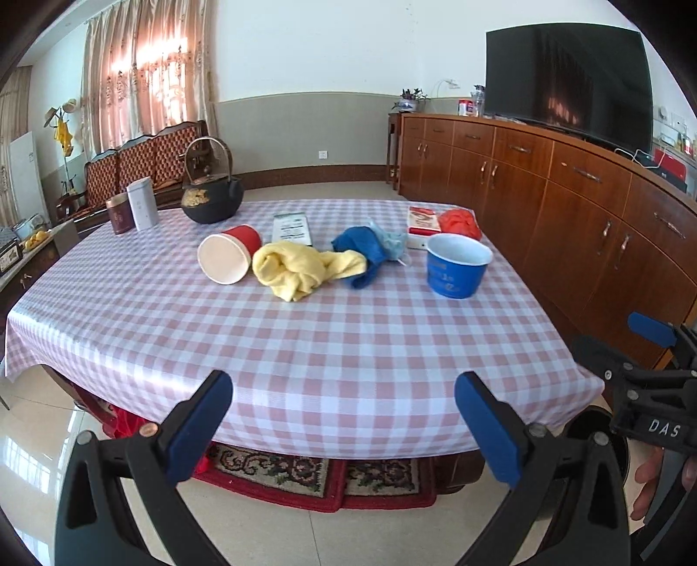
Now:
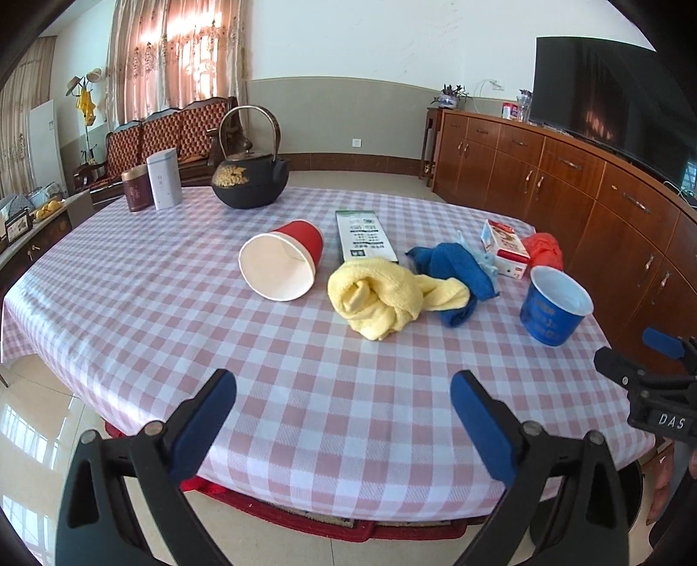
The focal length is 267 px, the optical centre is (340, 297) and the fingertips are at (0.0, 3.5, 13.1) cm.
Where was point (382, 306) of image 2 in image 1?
[289, 273]
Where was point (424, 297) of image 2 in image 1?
[326, 266]
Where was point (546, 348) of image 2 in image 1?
[450, 301]
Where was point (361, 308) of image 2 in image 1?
[273, 276]
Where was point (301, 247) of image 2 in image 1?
[239, 243]
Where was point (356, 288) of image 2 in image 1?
[265, 261]
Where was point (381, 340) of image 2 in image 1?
[296, 300]
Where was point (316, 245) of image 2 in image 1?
[254, 242]
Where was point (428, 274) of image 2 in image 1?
[334, 251]
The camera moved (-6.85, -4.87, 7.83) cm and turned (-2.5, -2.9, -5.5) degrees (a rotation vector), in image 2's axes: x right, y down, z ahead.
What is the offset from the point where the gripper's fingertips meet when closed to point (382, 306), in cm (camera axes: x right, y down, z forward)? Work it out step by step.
Match in image 1: (289, 273)
Lens distortion: small
Without the rotation = (289, 273) rotated by (2.5, 2.9, 5.5) degrees = (306, 257)
Parallax in x = 306 - 382 = -76 px
Pixels from centre = 306 - 340 = -34 px
Depth = (focal length * move right - pixels from centre * move ahead) / parallax = (267 * (-6.85) - (-34) * 7.83) / (-76) = (-1828.95 - (-266.22)) / (-76) = -1562.73 / (-76) = 20.6 cm
Right of the camera = (x - centre x) * depth / focal length = (382 - 340) * 20.6 / 267 = 3.2 cm
Down from the camera = (y - centre y) * depth / focal length = (306 - 297) * 20.6 / 267 = 0.7 cm
Offset = (right, down, depth) - fingertips = (3.2, 0.7, 20.6) - (0.0, 3.5, 13.1) = (3.2, -2.8, 7.5) cm
Would closing now pinch that exact spot? no
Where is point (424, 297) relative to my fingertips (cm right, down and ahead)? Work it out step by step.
Match in image 1: (326, 266)
Lens distortion: small
Without the rotation = (326, 266) rotated by (2.5, 2.9, 5.5) degrees = (343, 254)
Parallax in x = 343 - 424 = -81 px
Pixels from centre = 343 - 340 = 3 px
Depth = (focal length * move right - pixels from centre * move ahead) / parallax = (267 * (-6.85) - 3 * 7.83) / (-81) = (-1828.95 - 23.49) / (-81) = -1852.44 / (-81) = 22.9 cm
Right of the camera ≈ 7.4 cm
Down from the camera ≈ 0.0 cm
Offset = (right, down, depth) - fingertips = (7.4, 0.0, 22.9) - (0.0, 3.5, 13.1) = (7.4, -3.5, 9.8) cm
Would closing now pinch that exact spot? no
